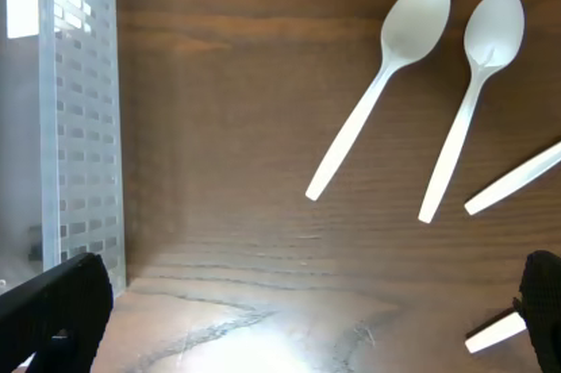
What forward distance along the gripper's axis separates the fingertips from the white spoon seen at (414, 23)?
Looks like 222 millimetres.
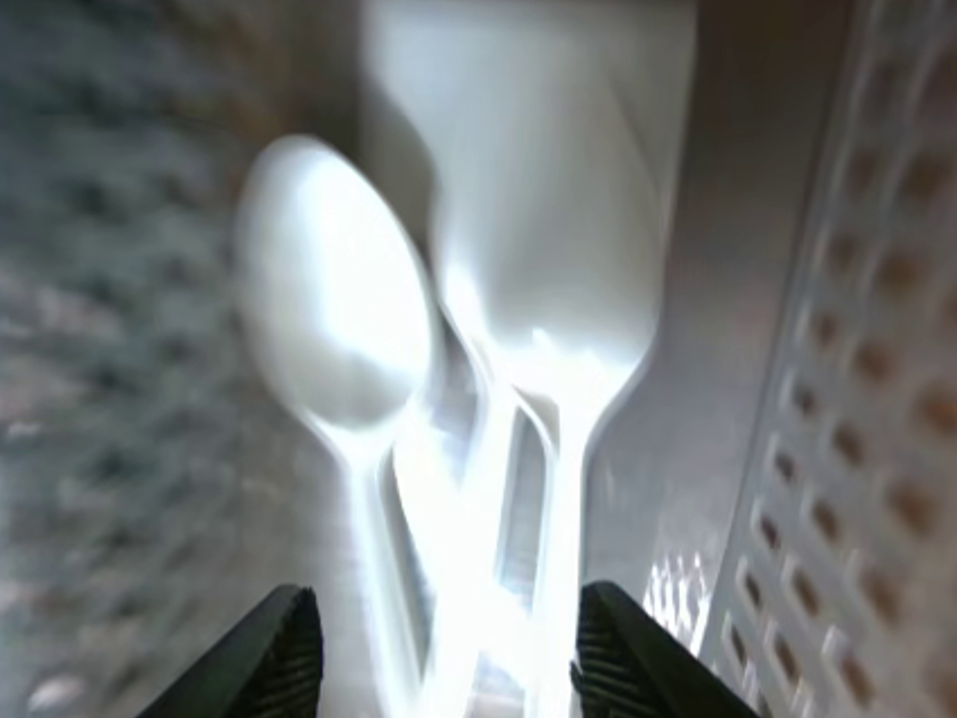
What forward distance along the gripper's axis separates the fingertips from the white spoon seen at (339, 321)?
Looks like 74 millimetres.
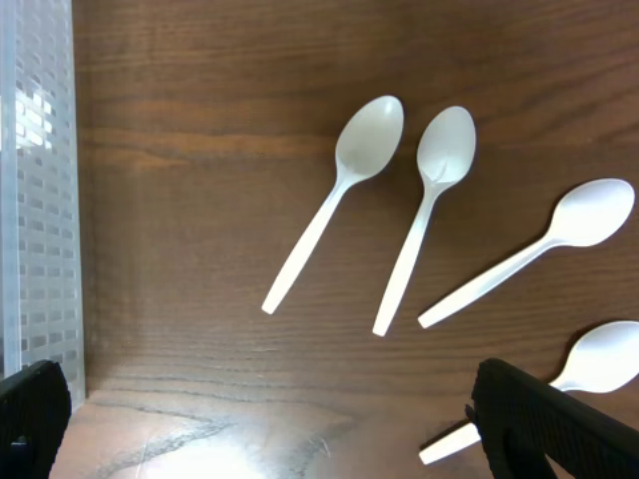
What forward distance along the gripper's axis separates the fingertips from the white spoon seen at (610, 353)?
Looks like 146 millimetres.
